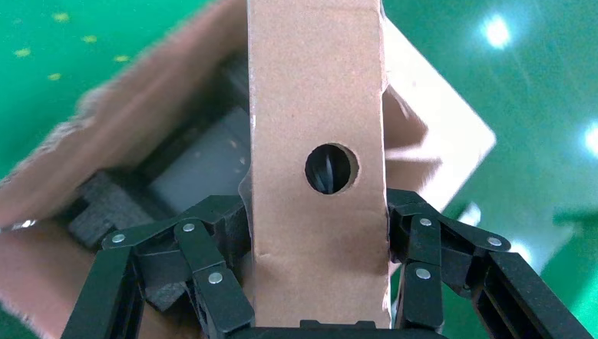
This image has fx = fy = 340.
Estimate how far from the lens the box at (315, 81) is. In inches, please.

4.9

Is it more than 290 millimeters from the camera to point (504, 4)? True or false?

true

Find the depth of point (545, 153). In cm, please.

60.9

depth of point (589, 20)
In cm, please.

61.6

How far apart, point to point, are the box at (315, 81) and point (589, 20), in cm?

76.8

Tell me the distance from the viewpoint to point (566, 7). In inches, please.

23.9

